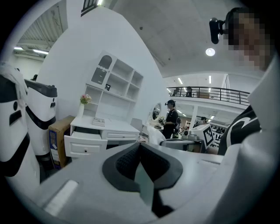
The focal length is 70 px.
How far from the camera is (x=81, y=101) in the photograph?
742 mm

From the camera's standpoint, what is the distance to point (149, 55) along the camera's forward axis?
5.690ft

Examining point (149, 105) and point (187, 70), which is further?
point (187, 70)

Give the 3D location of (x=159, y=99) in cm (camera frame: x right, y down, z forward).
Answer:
(69.1, -43.9, 233.9)

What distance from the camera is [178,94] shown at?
4.780 meters

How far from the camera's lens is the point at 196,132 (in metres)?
0.180

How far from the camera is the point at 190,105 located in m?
3.814

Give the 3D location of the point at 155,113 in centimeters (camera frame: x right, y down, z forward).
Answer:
(56.0, 5.8, 235.7)

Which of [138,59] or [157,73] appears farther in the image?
[157,73]

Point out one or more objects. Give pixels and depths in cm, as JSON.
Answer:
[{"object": "open drawer", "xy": [84, 142], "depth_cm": 44.3}]

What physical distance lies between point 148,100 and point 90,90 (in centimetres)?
151.6

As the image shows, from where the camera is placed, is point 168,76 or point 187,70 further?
point 168,76

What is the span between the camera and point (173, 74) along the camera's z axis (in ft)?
14.887

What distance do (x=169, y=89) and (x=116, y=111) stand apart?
17.309 feet

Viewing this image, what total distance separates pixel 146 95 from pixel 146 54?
128.3 centimetres

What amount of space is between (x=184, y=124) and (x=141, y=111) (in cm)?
477.0

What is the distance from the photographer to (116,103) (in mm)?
1442

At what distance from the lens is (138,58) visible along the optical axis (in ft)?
4.869
